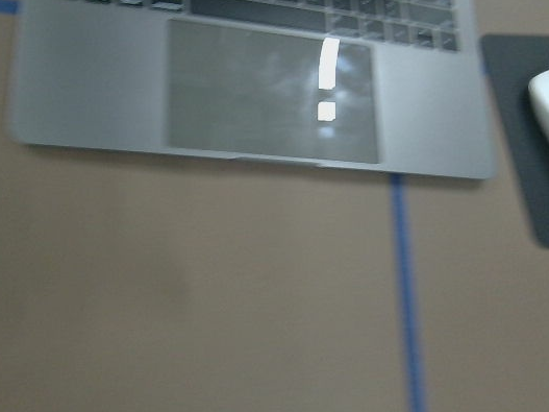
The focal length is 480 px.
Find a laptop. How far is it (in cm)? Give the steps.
Location: (304, 51)
Edges: (16, 57), (479, 57)
Span in the image = 479 - 16 = 463 px
Real span: about 30.1 cm
Distance from the camera = focal length * real span / span in the image = 480 * 30.1 / 463 = 31.2 cm
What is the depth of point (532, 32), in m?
0.352
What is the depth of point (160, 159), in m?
0.282
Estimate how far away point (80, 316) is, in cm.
26.3
